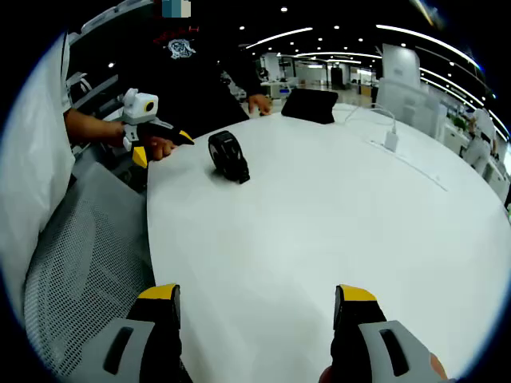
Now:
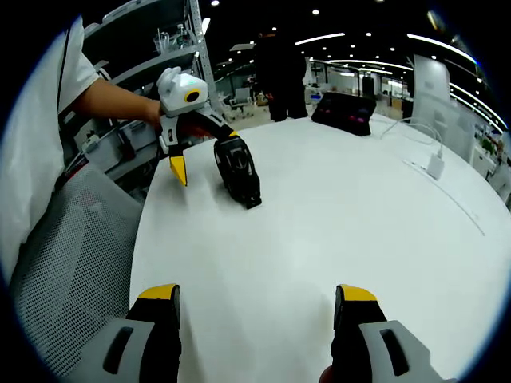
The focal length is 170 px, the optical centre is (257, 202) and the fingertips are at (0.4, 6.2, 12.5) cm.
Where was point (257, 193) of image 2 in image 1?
[246, 171]
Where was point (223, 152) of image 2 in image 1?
[218, 143]
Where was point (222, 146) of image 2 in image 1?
[218, 138]
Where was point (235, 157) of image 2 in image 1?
[228, 146]
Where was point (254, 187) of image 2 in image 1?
[243, 167]
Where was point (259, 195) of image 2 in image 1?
[247, 172]
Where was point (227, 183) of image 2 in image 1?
[223, 167]
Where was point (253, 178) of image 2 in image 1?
[242, 161]
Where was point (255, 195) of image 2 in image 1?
[245, 173]
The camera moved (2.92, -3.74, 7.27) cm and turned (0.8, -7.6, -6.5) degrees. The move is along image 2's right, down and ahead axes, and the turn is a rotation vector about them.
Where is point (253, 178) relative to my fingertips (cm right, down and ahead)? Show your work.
In image 1: (242, 161)
Lens distortion: small
With the camera's turn undone = (242, 161) rotated by (-0.8, 7.6, 6.5) degrees = (269, 163)
Disparity in x = 269 − 253 = 16 px
Pixels from centre = 269 − 257 = 12 px
Depth = (focal length × move right − pixels from centre × move ahead) ÷ disparity = (170 × 2.92 − 12 × 7.27) ÷ 16 = (496.4 − 87.24) ÷ 16 = 409.16 ÷ 16 = 25.6 cm
Right of the camera = (x − centre x) × depth ÷ focal length = (253 − 257) × 25.6 ÷ 170 = -0.6 cm
Down from the camera = (y − centre y) × depth ÷ focal length = (178 − 202) × 25.6 ÷ 170 = -3.6 cm
Offset = (right, down, depth) − fingertips = (-0.6, -3.6, 25.6) − (0.4, 6.2, 12.5) = (-1.0, -9.8, 13.1) cm
Between the fingers? no
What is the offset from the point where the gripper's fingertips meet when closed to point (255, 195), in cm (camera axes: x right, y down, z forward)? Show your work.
In image 1: (245, 173)
Lens distortion: too large to triangulate
Depth by eye ≈ 24.9 cm
Right of the camera = (x − centre x) × depth ÷ focal length = (255 − 257) × 24.9 ÷ 170 = -0.3 cm
Down from the camera = (y − centre y) × depth ÷ focal length = (195 − 202) × 24.9 ÷ 170 = -1.0 cm
Offset = (right, down, depth) − fingertips = (-0.3, -1.0, 24.9) − (0.4, 6.2, 12.5) = (-0.7, -7.2, 12.4) cm
Between the fingers? no
